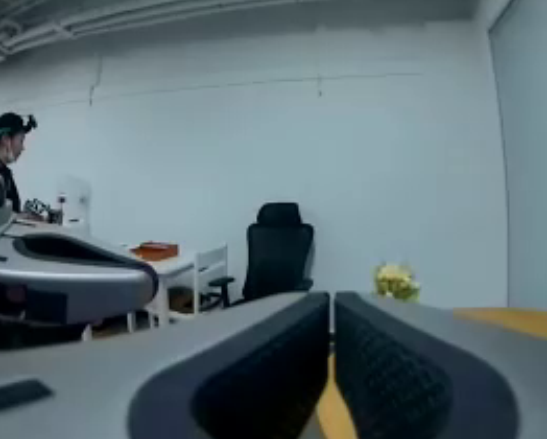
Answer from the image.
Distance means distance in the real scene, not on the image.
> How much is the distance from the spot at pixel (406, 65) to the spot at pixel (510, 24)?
88 centimeters
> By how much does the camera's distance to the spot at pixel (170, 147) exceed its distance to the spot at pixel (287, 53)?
38 centimeters
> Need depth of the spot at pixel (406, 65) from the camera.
213 centimeters
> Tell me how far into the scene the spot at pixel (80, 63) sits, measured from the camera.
317 centimeters
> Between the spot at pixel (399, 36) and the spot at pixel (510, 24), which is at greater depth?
The spot at pixel (399, 36)
